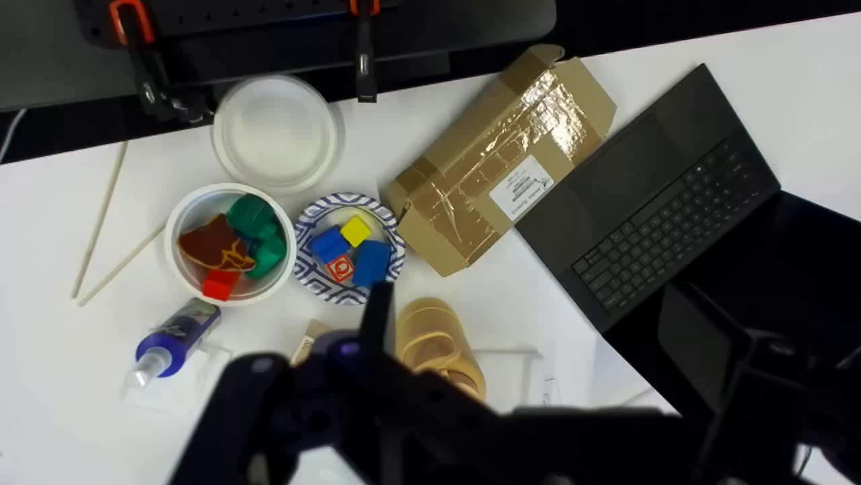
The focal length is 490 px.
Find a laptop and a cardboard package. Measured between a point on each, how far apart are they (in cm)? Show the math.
Laptop: at (639, 209), depth ≈ 71.7 cm
Cardboard package: at (504, 162), depth ≈ 62.7 cm
Difference in the image plane ≈ 21.5 cm
Depth difference = 71.7 - 62.7 = 9.0 cm
Straight-line distance = sqrt(difference in the image plane^2 + depth difference^2) = sqrt(21.5^2 + 9.0^2) = 23.3 cm
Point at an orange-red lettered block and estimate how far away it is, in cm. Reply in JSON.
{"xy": [340, 268], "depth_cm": 65.8}
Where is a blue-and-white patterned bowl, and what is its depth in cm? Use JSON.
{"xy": [311, 281], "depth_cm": 66.2}
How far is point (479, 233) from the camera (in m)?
0.658
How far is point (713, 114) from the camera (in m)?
0.701
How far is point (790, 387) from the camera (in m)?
0.094
